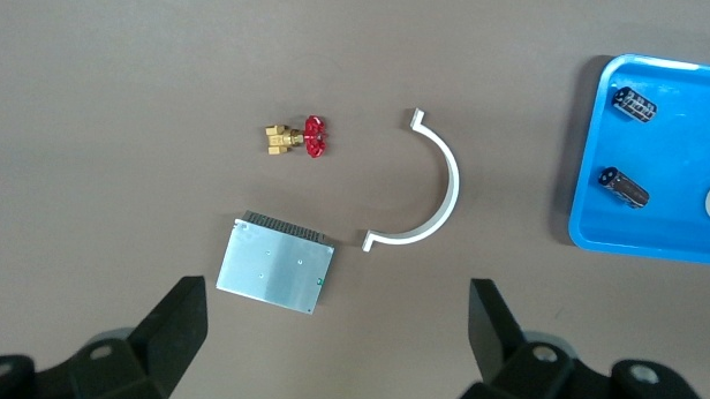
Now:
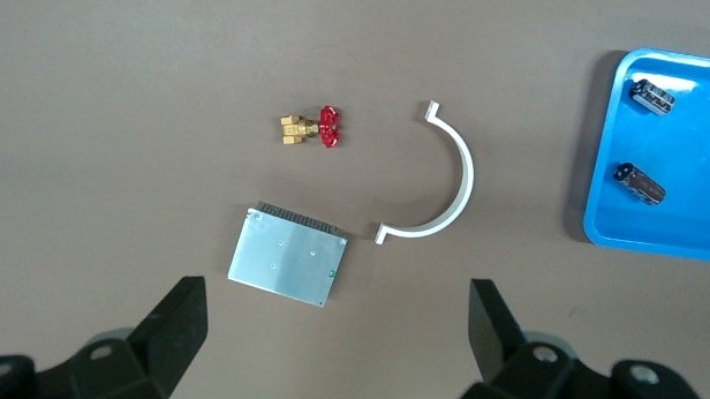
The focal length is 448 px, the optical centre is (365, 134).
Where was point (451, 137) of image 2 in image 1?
[436, 145]
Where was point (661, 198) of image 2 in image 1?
[644, 202]
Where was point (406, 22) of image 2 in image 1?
[390, 30]
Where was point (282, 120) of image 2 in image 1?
[267, 130]
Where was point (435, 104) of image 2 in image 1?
[420, 112]
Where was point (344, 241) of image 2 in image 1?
[331, 249]
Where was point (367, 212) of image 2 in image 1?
[353, 220]
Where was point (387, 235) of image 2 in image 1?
[374, 243]
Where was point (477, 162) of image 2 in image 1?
[463, 168]
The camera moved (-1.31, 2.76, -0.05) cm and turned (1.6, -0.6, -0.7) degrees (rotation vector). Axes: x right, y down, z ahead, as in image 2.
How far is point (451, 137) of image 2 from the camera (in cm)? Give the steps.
Same point in image 1: (436, 145)
Lens distortion: small
With the camera's turn undone = (436, 145) rotated by (-1.6, 0.6, 0.7) degrees = (441, 158)
Shift in y = 158 - 137 = 21 px
Pixels from centre = 158 - 134 = 24 px
Depth = (focal length · move down - pixels from centre · move ahead) / shift = (448 · 2.76 - 24 · (-0.05)) / 21 = (1236.48 - (-1.2)) / 21 = 1237.68 / 21 = 58.9 cm
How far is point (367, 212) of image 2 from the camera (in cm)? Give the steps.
Same point in image 1: (353, 220)
Lens distortion: small
With the camera's turn undone = (353, 220) rotated by (-1.6, 0.6, 0.7) degrees = (357, 233)
Shift in y = 233 - 212 = 21 px
Pixels from centre = 233 - 134 = 99 px
Depth = (focal length · move down - pixels from centre · move ahead) / shift = (448 · 2.76 - 99 · (-0.05)) / 21 = (1236.48 - (-4.95)) / 21 = 1241.43 / 21 = 59.1 cm
